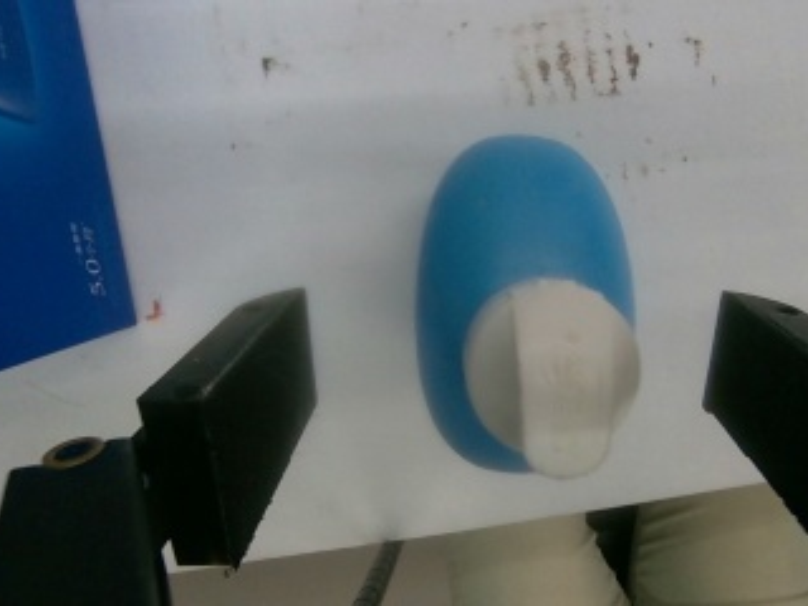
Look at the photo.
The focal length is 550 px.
Input: The white cap width? Reply in plain English.
Output: Roughly 3.0 cm.
Input: The white cap — depth? Reply in plain English.
Output: Close to 9.3 cm.
